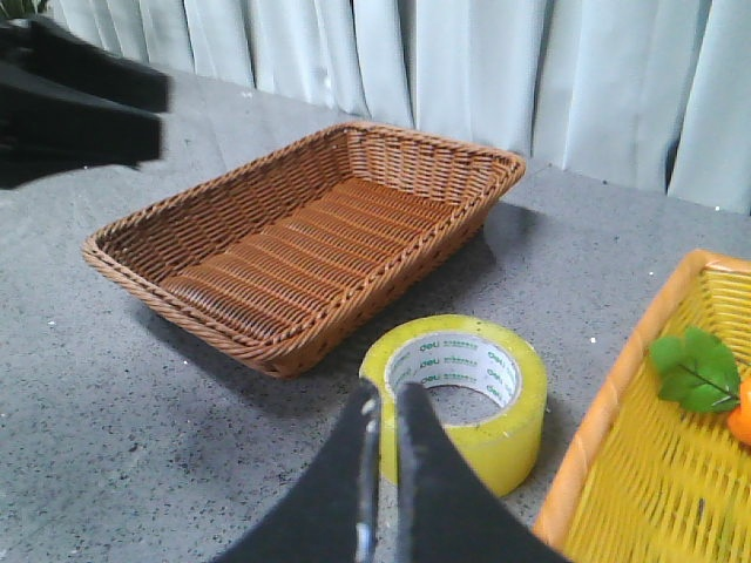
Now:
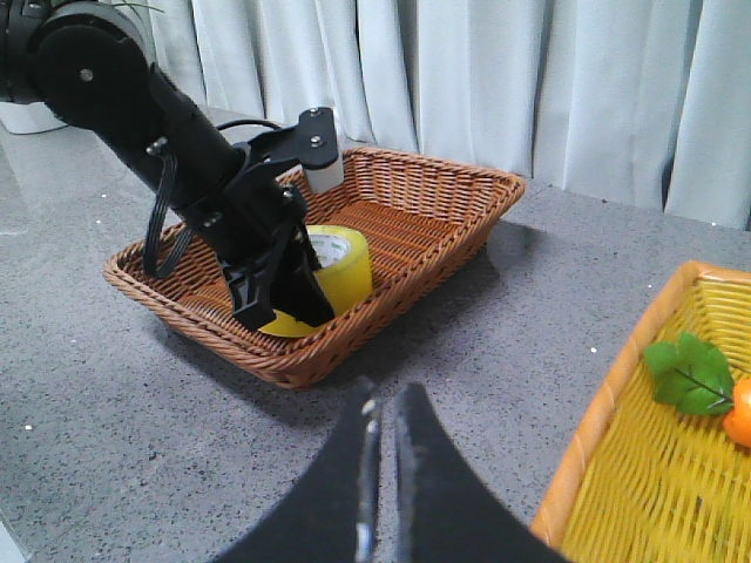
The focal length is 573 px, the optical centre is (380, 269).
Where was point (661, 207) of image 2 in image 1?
[664, 189]
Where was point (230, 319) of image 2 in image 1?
[216, 303]
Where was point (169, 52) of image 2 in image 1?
[155, 14]
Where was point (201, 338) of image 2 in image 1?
[183, 325]
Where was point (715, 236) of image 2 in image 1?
[719, 221]
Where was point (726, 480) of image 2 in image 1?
[730, 481]
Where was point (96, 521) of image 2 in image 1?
[74, 516]
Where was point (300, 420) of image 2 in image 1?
[289, 411]
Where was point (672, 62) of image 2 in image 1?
[682, 38]
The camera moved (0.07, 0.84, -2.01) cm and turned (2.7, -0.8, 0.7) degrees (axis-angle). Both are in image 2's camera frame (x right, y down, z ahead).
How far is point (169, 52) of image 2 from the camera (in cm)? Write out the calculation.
Match in image 1: (155, 14)
Lens distortion: small
Without the rotation = (155, 14) rotated by (-2.7, 0.8, -0.7) degrees = (166, 50)
Disparity in x = 166 - 169 = -3 px, too small to triangulate
Depth by eye ≈ 114.9 cm
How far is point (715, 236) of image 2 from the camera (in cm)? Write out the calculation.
Match in image 1: (719, 221)
Lens distortion: small
Without the rotation = (719, 221) rotated by (-2.7, 0.8, -0.7) degrees = (728, 244)
Disparity in x = 728 - 715 = 13 px
Pixels from centre = 728 - 380 = 348 px
Depth = (focal length * move right - pixels from centre * move ahead) / disparity = (573 * 0.07 - 348 * (-2.01)) / 13 = (40.11 - (-699.48)) / 13 = 739.59 / 13 = 56.9 cm
